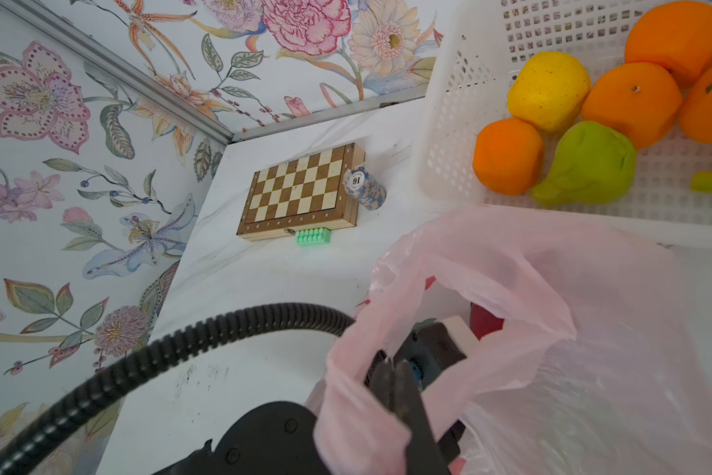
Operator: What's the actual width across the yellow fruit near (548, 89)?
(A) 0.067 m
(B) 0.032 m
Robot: (A) 0.067 m
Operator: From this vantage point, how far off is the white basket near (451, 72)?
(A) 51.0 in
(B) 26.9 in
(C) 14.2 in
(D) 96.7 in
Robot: (C) 14.2 in
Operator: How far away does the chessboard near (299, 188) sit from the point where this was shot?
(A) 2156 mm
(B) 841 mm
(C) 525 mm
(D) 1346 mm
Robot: (C) 525 mm
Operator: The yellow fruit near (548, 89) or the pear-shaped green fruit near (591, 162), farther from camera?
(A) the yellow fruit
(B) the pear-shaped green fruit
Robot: (A) the yellow fruit
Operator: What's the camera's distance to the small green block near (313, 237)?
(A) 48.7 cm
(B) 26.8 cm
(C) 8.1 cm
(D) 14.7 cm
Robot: (A) 48.7 cm
